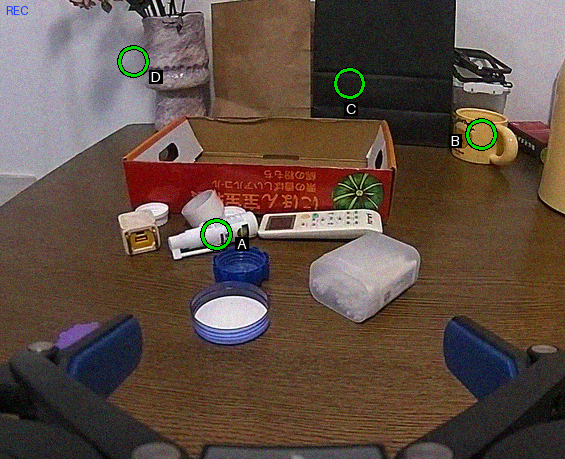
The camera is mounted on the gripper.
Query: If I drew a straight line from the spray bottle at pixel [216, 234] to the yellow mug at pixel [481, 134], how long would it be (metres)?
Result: around 0.484 m
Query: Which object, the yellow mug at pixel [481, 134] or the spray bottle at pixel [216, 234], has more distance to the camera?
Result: the yellow mug
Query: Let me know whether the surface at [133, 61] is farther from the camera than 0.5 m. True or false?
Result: true
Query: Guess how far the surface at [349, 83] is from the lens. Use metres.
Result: around 0.793 m
